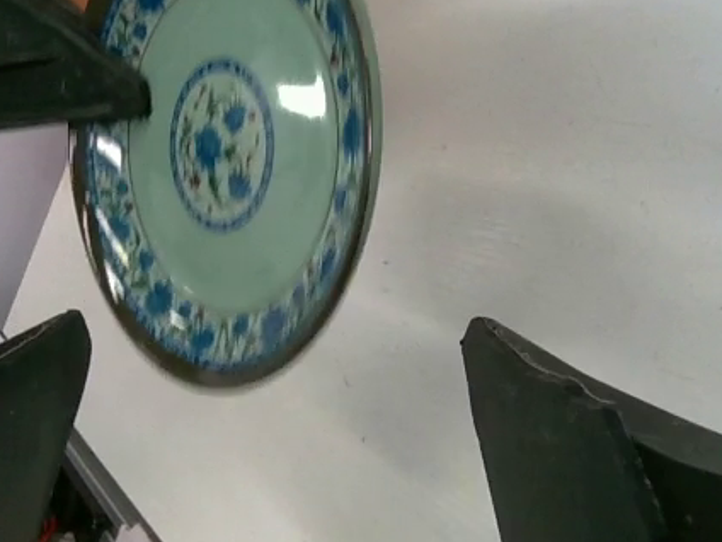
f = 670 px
Q1. For the log: distance between the spot at (544, 162) and the spot at (695, 203) in cm? Number only.
A1. 7.2

Q2. For the log: distance between the spot at (200, 232) and the spot at (641, 26) in cm? Number only.
A2. 21.9

Q3. For the log: distance between the spot at (719, 183) and the spot at (716, 34) in cm? Number only.
A3. 6.5

Q4. Who's closer to the camera, the spot at (695, 203) or the spot at (544, 162)?
A4. spot at (695, 203)

Q5. Checking: how far is the spot at (641, 26) from my camera right now in cm? Number only.
A5. 30.2

Q6. The spot at (719, 183) or the spot at (200, 232), farther from camera?
A6. spot at (719, 183)

